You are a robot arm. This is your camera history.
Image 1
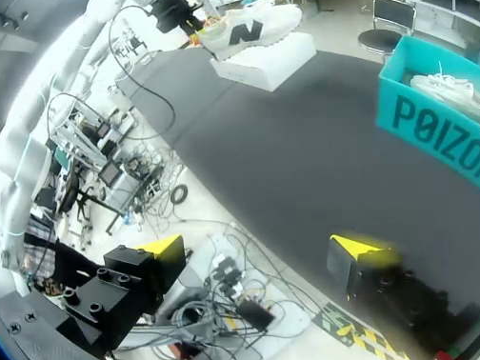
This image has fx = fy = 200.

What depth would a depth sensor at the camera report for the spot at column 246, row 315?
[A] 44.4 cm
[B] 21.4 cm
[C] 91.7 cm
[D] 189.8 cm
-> C
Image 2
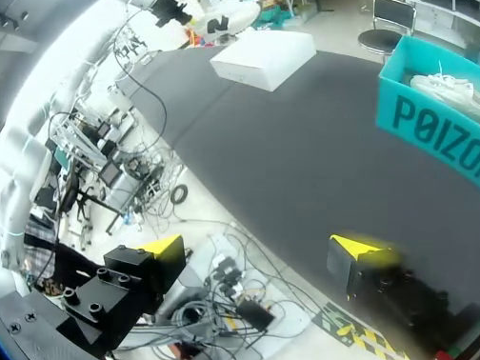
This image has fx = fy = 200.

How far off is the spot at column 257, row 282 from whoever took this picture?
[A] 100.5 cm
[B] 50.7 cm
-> A
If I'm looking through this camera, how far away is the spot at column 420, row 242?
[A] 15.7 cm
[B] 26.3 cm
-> B
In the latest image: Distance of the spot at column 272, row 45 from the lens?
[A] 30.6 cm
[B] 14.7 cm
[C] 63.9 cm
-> C
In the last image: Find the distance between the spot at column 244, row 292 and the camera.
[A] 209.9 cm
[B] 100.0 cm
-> B
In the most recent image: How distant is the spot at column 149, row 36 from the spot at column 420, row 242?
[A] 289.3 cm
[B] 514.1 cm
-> B
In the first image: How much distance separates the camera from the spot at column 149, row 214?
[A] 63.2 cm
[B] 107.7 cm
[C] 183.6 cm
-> C
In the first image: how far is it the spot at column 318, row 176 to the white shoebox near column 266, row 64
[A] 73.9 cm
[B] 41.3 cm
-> B
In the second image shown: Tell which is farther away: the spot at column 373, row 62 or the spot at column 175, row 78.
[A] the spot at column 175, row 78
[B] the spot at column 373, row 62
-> A
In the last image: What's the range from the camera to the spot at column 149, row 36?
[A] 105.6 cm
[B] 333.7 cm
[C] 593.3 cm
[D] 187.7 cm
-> B
